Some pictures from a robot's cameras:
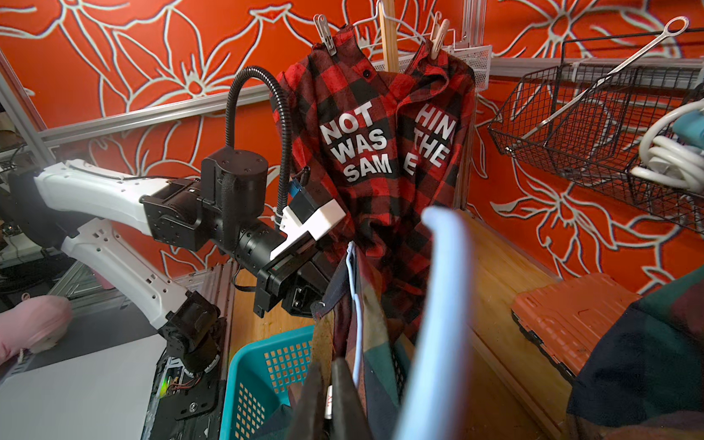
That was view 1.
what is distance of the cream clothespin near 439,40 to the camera 496 millimetres
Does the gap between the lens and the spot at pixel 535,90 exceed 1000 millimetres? no
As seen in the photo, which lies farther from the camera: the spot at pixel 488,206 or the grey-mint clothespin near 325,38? the spot at pixel 488,206
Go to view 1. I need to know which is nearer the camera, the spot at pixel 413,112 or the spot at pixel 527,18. the spot at pixel 413,112
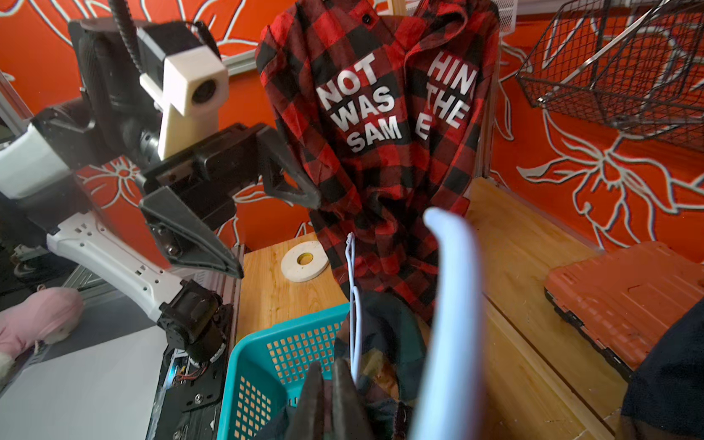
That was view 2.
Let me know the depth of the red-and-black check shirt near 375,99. 446 millimetres
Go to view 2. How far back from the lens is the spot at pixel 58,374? 553 millimetres
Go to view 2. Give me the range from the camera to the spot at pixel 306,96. 444 millimetres
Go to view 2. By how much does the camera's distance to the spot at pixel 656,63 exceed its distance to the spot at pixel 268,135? 189 millimetres
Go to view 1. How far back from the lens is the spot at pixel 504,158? 761 millimetres
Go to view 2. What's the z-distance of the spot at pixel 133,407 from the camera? 475 millimetres
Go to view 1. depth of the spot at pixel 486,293 641 millimetres
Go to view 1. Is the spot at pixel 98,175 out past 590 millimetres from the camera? no
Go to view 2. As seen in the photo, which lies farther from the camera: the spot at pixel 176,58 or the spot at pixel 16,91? the spot at pixel 16,91
